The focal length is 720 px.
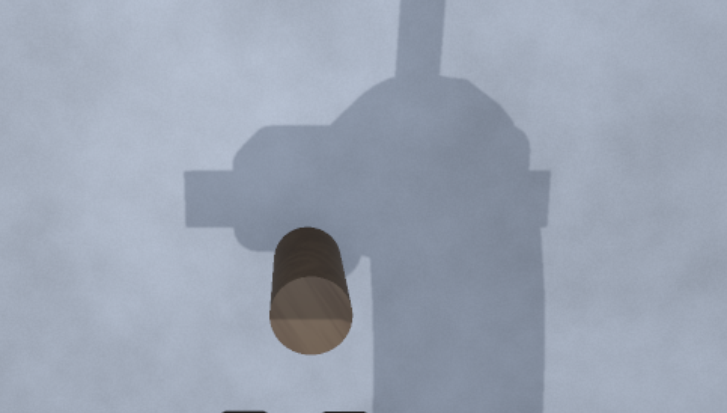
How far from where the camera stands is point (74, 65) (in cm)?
25.9

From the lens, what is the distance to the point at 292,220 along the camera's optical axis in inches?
11.10

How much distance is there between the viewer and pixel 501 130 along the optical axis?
281mm

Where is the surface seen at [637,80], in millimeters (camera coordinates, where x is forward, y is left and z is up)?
(281, -101, 47)

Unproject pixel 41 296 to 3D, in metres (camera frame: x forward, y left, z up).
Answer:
(0.279, 0.129, -0.036)

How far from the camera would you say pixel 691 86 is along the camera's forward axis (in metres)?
0.284

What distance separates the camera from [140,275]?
0.281 metres

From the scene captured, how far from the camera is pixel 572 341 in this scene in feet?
1.002

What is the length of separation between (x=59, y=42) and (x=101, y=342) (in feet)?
0.394

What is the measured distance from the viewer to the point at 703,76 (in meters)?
0.284

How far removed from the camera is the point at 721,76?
0.284 m

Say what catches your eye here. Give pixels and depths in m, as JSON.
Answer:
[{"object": "cylinder", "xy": [309, 293], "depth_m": 0.230}]
